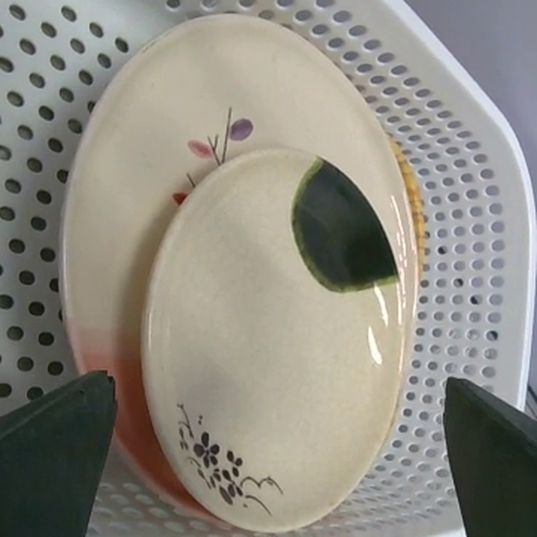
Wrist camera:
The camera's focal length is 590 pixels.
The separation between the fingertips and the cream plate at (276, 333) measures 100 mm.
